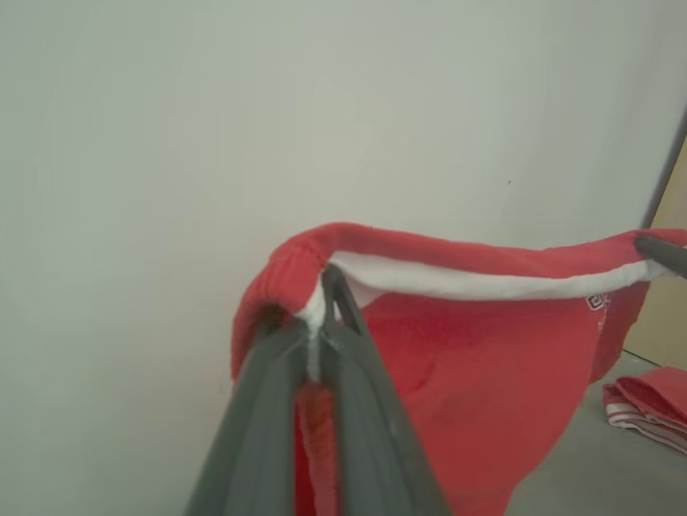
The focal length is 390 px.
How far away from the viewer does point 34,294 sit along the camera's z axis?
20.1 cm

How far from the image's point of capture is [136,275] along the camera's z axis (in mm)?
241

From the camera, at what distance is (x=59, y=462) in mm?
238

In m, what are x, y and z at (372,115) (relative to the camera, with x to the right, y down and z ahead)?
(0.025, -0.126, 0.347)

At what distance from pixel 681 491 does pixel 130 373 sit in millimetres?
519

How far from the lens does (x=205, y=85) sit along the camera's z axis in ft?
0.773

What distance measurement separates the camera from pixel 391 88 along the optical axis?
37.5 centimetres

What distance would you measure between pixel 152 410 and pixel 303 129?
0.248 meters

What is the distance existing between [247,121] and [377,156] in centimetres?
14.3

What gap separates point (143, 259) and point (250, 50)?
6.11 inches

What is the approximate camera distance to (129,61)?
20.1 centimetres

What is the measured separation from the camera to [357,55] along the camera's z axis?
0.331 meters

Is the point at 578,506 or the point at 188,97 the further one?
the point at 578,506

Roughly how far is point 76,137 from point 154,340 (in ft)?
0.476

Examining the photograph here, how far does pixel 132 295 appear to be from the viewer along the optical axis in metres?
0.242

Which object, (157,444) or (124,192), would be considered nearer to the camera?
(124,192)

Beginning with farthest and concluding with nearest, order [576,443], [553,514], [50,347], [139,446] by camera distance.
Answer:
[576,443] → [553,514] → [139,446] → [50,347]

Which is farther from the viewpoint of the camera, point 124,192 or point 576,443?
point 576,443

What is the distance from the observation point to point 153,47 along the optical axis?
20.8 centimetres

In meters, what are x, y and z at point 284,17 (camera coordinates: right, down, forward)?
(-0.039, -0.162, 0.256)

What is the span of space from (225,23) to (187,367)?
24.5cm

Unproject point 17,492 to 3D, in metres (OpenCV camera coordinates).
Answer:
(-0.218, 0.159, 0.223)

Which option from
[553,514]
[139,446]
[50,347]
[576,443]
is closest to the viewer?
[50,347]
